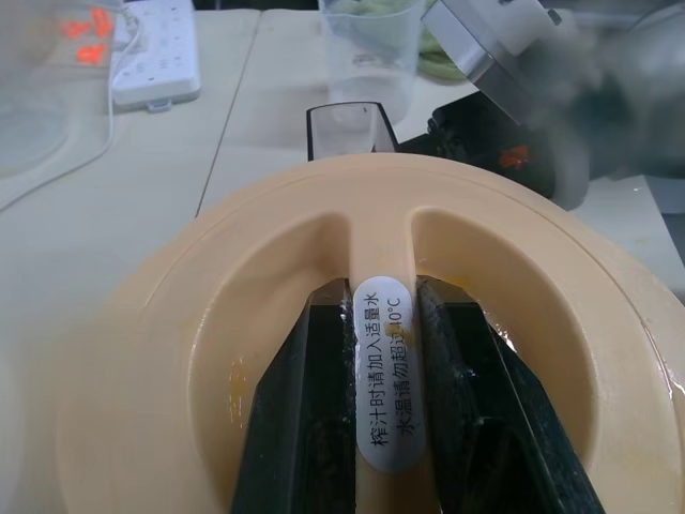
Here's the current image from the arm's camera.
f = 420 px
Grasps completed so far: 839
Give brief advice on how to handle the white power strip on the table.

Keep it dry

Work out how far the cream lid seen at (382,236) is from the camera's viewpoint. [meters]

The camera's distance to the cream lid seen at (382,236) comes out to 0.102 m.

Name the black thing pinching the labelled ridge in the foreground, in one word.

Gripper

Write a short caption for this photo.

Robot gripper holding a juicer lid

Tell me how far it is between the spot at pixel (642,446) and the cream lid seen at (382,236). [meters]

The estimated distance from the cream lid seen at (382,236) to the spot at pixel (642,446) is 0.066 m.

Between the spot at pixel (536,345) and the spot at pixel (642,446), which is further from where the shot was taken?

Looking at the spot at pixel (642,446) and the spot at pixel (536,345), the one further back is the spot at pixel (536,345).

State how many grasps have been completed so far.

So far, 839 grasps have been completed.

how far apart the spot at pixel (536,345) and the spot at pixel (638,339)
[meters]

The spot at pixel (536,345) and the spot at pixel (638,339) sit about 0.021 m from each other.

